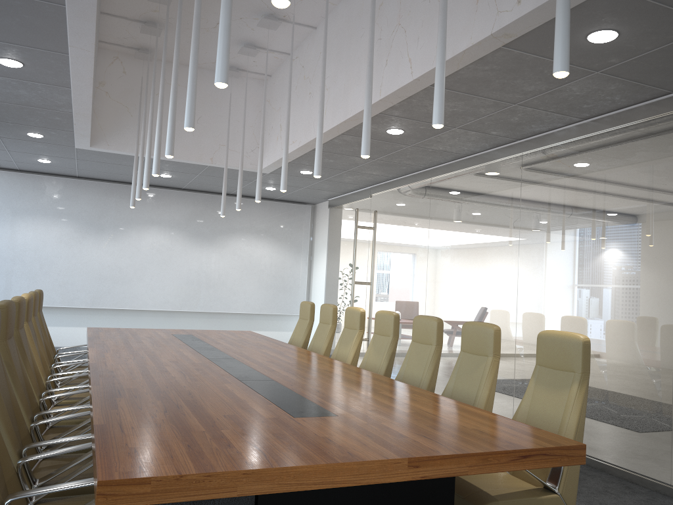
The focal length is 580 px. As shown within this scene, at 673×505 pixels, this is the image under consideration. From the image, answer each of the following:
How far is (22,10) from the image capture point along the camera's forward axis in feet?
13.9

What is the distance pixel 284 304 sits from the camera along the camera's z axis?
12.9m

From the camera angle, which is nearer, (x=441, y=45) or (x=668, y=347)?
(x=441, y=45)

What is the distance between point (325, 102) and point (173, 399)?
4.58 m

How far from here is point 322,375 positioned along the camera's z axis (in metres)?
4.77

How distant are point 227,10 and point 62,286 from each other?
952 cm

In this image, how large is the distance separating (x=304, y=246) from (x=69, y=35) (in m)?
8.73

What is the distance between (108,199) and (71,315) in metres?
2.37

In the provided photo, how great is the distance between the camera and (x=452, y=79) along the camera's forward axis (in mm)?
5127

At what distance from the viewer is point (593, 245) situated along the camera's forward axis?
5.91 m

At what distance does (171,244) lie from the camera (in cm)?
1193

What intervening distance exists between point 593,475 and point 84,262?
9506 millimetres

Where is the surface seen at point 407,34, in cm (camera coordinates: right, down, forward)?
(65, -199, 533)

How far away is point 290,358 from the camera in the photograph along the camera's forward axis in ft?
19.1

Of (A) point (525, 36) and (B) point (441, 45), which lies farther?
(A) point (525, 36)

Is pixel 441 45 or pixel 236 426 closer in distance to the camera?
pixel 236 426

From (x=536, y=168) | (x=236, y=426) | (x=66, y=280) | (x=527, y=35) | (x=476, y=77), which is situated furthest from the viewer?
(x=66, y=280)

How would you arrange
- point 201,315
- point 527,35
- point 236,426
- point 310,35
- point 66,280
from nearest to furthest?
point 236,426
point 527,35
point 310,35
point 66,280
point 201,315

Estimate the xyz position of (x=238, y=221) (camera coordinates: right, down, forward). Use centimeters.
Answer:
(-210, -66, 1251)

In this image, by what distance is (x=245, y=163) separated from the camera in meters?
9.54

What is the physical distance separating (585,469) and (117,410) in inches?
179

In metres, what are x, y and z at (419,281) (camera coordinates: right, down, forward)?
(1.27, 0.45, 8.91)

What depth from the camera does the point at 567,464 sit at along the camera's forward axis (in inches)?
114
